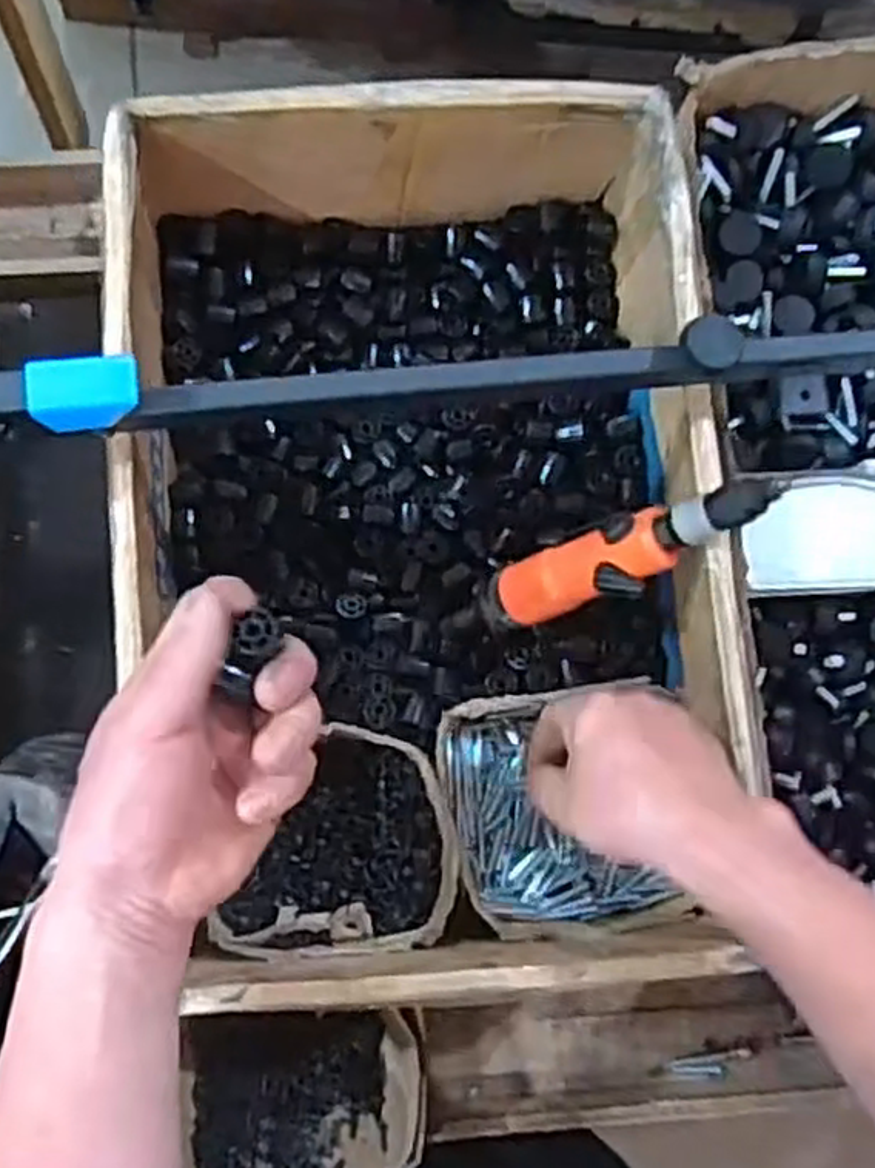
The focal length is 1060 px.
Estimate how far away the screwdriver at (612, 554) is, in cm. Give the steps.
Opposite edges: (477, 613), (787, 485)
True size parallel to the image plane ≈ 20.0 cm
Size in the image = sqrt((787 - 477)^2 + (613 - 485)^2) = 335 px
Distance = focal length * true size / size in the image = 1060 * 20.0 / 335 = 63.3 cm
